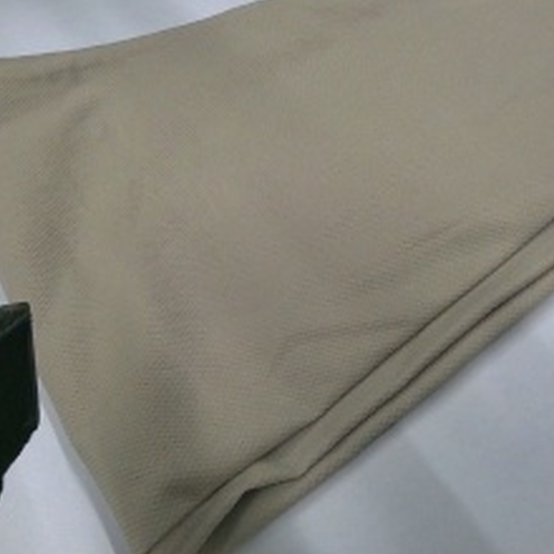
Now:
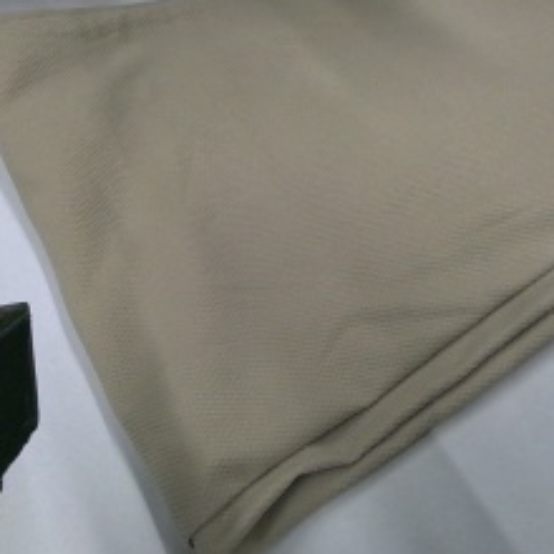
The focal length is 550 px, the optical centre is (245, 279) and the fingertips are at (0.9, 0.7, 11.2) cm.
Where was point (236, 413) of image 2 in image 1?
[186, 435]
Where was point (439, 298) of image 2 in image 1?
[378, 313]
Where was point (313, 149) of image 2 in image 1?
[256, 179]
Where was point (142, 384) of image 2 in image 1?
[96, 412]
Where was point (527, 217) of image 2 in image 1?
[458, 232]
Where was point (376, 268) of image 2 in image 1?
[317, 288]
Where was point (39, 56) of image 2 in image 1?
out of view
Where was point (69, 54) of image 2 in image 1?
[21, 99]
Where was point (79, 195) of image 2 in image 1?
[34, 234]
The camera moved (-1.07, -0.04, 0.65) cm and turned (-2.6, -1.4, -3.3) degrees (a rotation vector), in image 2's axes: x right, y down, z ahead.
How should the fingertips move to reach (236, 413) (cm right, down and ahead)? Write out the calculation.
Match in image 1: (186, 435)
Lens distortion: small
Corrected for the turn = (186, 435) rotated by (2.6, 1.4, 3.3) degrees = (192, 405)
Shift in x = 192 − 236 = -44 px
Pixels from centre = 192 − 245 = -53 px
Depth = (focal length × move right − pixels from centre × move ahead) ÷ shift = (550 × (-1.07) − (-53) × 0.65) ÷ (-44) = (-588.5 − (-34.45)) ÷ (-44) = -554.05 ÷ (-44) = 12.6 cm
Right of the camera = (x − centre x) × depth ÷ focal length = (236 − 245) × 12.6 ÷ 550 = -0.2 cm
Down from the camera = (y − centre y) × depth ÷ focal length = (413 − 279) × 12.6 ÷ 550 = 3.1 cm
Offset = (right, down, depth) − fingertips = (-0.2, 3.1, 12.6) − (0.9, 0.7, 11.2) = (-1.1, 2.4, 1.4) cm
Between the fingers? no
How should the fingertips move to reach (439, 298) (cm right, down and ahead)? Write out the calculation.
Match in image 1: (378, 313)
Lens distortion: small
Corrected for the turn = (378, 313) rotated by (2.6, 1.4, 3.3) degrees = (391, 296)
Shift in x = 391 − 439 = -48 px
Pixels from centre = 391 − 245 = 146 px
Depth = (focal length × move right − pixels from centre × move ahead) ÷ shift = (550 × (-1.07) − 146 × 0.65) ÷ (-48) = (-588.5 − 94.9) ÷ (-48) = -683.4 ÷ (-48) = 14.2 cm
Right of the camera = (x − centre x) × depth ÷ focal length = (439 − 245) × 14.2 ÷ 550 = 5.0 cm
Down from the camera = (y − centre y) × depth ÷ focal length = (298 − 279) × 14.2 ÷ 550 = 0.5 cm
Offset = (right, down, depth) − fingertips = (5.0, 0.5, 14.2) − (0.9, 0.7, 11.2) = (4.1, -0.2, 3.0) cm
Between the fingers? no
